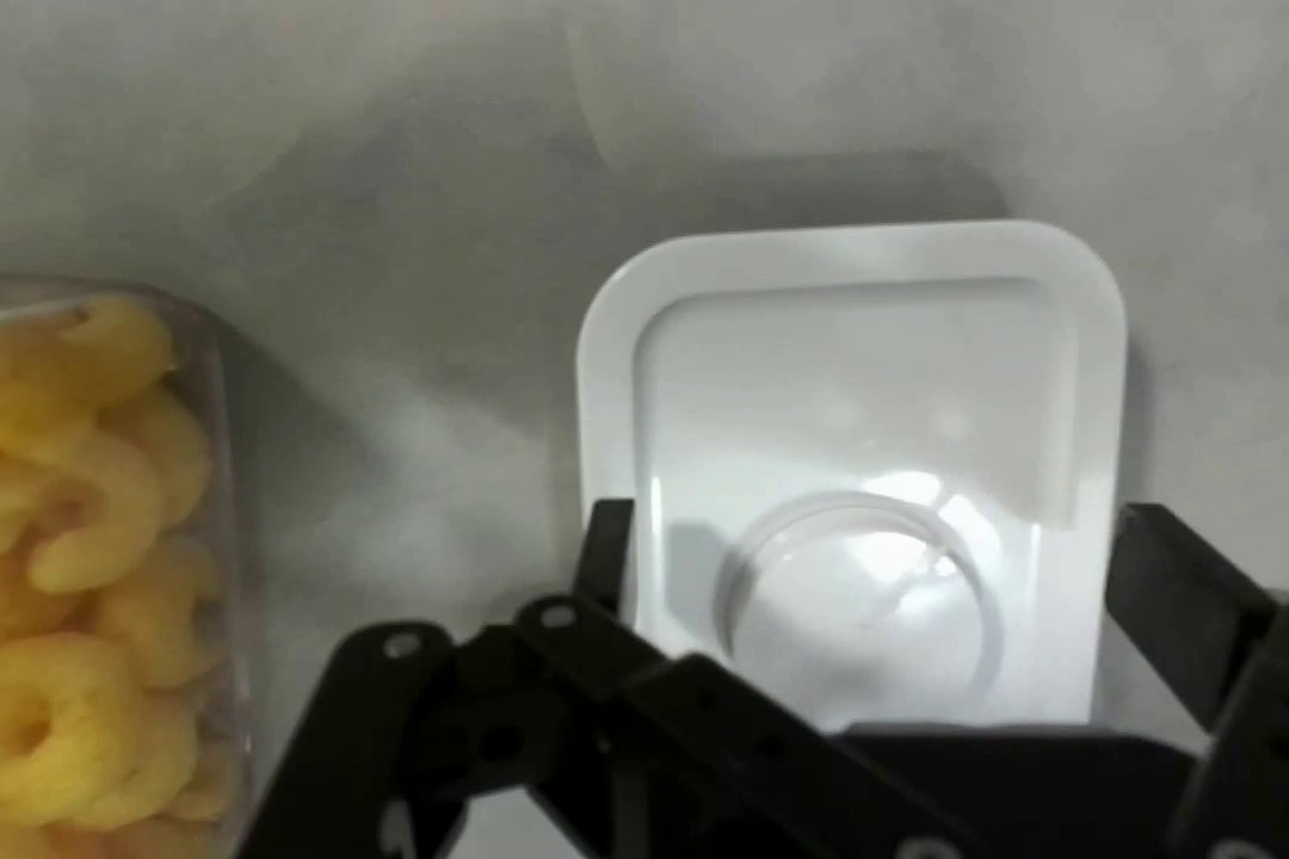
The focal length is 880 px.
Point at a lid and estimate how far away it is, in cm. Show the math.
Position in the image: (851, 379)
Endpoints: (584, 483), (1115, 469)
Apparent size = √((1115 − 584)² + (483 − 469)²) = 531 px
Physical size ≈ 10.4 cm
Depth = focal length × physical size / apparent size = 880 × 10.4 / 531 = 17.2 cm
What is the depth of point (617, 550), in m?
0.133
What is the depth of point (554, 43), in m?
0.174
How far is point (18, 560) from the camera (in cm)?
15.6
